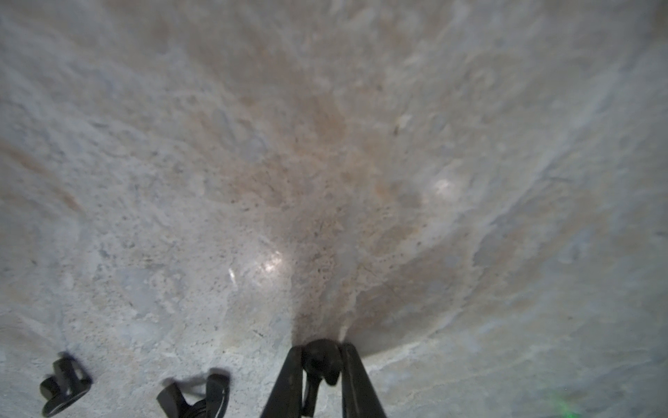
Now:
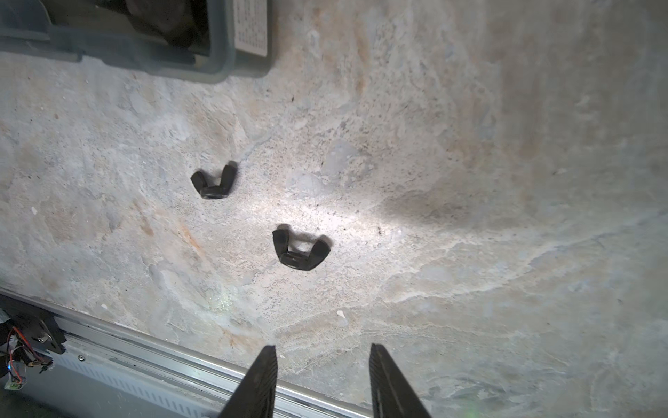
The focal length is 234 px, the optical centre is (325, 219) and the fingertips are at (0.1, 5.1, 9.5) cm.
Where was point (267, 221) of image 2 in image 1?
[150, 385]
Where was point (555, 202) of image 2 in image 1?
[435, 167]
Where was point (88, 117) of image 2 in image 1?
out of view
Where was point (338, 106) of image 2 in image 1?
[77, 237]
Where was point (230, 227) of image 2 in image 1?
[128, 407]
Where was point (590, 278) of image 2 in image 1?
[585, 230]
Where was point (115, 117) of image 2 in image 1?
out of view
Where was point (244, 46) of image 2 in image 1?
out of view
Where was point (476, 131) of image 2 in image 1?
[240, 154]
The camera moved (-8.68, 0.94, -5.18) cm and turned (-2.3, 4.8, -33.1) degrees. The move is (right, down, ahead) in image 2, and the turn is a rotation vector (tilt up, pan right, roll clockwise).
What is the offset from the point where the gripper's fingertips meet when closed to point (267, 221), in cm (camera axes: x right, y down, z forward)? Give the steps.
Same point in image 1: (150, 385)
Lens distortion: small
With the camera's turn undone = (150, 385) rotated by (2.3, -4.8, 33.1) degrees = (56, 250)
Disparity in x = 56 − 267 = -211 px
Pixels from centre = 56 − 325 = -269 px
Depth = (focal length × move right − pixels from centre × move ahead) ÷ disparity = (234 × (-8.68) − (-269) × (-5.18)) ÷ (-211) = (-2031.12 − 1393.42) ÷ (-211) = -3424.54 ÷ (-211) = 16.2 cm
Right of the camera = (x − centre x) × depth ÷ focal length = (267 − 325) × 16.2 ÷ 234 = -4.0 cm
Down from the camera = (y − centre y) × depth ÷ focal length = (221 − 219) × 16.2 ÷ 234 = 0.1 cm
Offset = (right, down, depth) − fingertips = (-4.0, 0.1, 16.2) − (0.1, 5.1, 9.5) = (-4.1, -5.0, 6.7) cm
Is that point where the fingertips would close? no
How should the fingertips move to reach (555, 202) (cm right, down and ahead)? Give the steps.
Same point in image 1: (435, 167)
Lens distortion: small
With the camera's turn undone = (435, 167) rotated by (2.3, -4.8, 33.1) degrees = (426, 221)
Disparity in x = 426 − 555 = -129 px
Pixels from centre = 426 − 325 = 101 px
Depth = (focal length × move right − pixels from centre × move ahead) ÷ disparity = (234 × (-8.68) − 101 × (-5.18)) ÷ (-129) = (-2031.12 − (-523.18)) ÷ (-129) = -1507.94 ÷ (-129) = 11.7 cm
Right of the camera = (x − centre x) × depth ÷ focal length = (555 − 325) × 11.7 ÷ 234 = 11.5 cm
Down from the camera = (y − centre y) × depth ÷ focal length = (202 − 219) × 11.7 ÷ 234 = -0.8 cm
Offset = (right, down, depth) − fingertips = (11.5, -0.8, 11.7) − (0.1, 5.1, 9.5) = (11.4, -5.9, 2.2) cm
Is that point where the fingertips would close? no
